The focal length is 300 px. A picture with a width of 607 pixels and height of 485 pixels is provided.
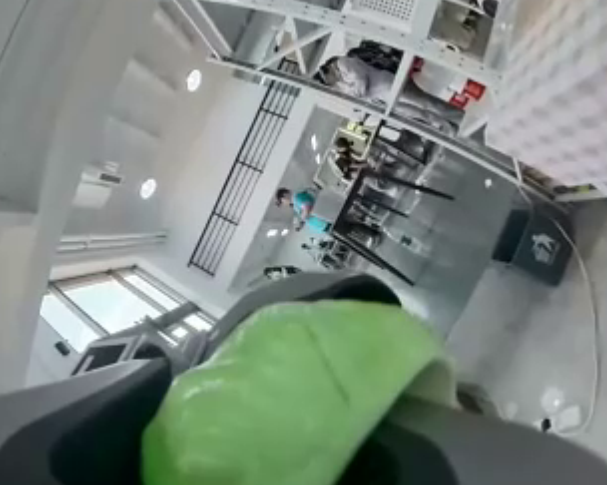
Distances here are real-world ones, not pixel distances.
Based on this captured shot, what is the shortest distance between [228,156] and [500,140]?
6631mm

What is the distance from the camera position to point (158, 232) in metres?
7.053

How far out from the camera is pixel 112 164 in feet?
15.598

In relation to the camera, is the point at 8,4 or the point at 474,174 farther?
the point at 474,174

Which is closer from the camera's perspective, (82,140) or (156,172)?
(82,140)

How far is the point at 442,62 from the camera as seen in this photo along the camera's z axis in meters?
0.771

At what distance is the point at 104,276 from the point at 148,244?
4.981 ft

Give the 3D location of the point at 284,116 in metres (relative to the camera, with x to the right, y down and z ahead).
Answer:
(-0.353, -2.870, 6.574)

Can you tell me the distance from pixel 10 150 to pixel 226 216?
588.4cm

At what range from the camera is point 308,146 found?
6910mm

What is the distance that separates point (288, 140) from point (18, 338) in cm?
626.4

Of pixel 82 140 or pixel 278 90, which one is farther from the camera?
pixel 278 90

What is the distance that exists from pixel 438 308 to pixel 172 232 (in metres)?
6.861

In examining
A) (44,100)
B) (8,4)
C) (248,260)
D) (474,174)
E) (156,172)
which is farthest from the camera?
(248,260)

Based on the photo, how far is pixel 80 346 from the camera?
3.277m

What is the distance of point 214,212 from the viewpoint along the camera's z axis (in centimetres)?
706.8

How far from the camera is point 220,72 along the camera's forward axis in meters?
6.380

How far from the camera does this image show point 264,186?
22.751 feet

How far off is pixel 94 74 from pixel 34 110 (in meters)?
0.454

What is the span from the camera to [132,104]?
4.496 meters

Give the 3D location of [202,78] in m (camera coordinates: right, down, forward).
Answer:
(-2.143, -3.728, 5.943)

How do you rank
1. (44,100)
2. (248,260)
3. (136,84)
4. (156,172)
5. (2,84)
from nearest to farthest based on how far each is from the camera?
(2,84), (44,100), (136,84), (156,172), (248,260)

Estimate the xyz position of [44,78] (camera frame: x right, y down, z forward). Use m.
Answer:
(-1.513, -1.000, 1.220)
